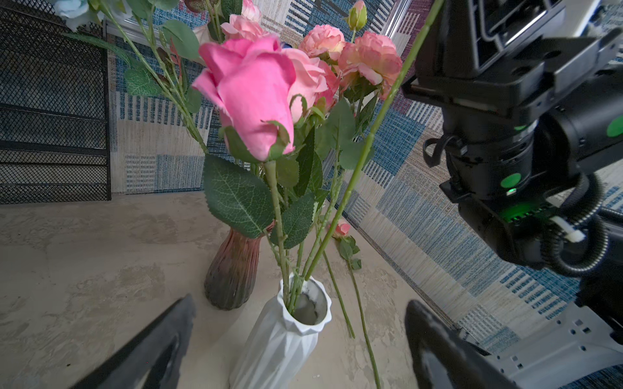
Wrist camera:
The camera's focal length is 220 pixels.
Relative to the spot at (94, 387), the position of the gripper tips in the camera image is higher.
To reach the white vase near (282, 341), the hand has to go left.
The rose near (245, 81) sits 9.7cm from the gripper's fingertips.
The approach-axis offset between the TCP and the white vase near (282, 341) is 8.8cm.
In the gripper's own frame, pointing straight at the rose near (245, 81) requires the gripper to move up.
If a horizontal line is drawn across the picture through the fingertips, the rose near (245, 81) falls above it.
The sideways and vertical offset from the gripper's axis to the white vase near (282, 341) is 1.7cm to the left and 17.1cm down.
